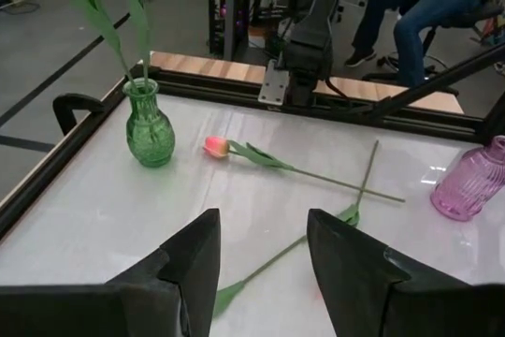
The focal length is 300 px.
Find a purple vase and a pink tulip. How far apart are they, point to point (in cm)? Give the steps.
Purple vase: pixel (480, 176), depth ≈ 40.2 cm
Pink tulip: pixel (216, 146), depth ≈ 50.7 cm
Difference across the image ≈ 36.4 cm
Depth difference = 50.7 − 40.2 = 10.5 cm
Distance = √(difference across the image² + depth difference²) = √(36.4² + 10.5²) = 37.9 cm
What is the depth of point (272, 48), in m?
2.10
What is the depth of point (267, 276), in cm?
37.7
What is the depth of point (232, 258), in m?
0.39
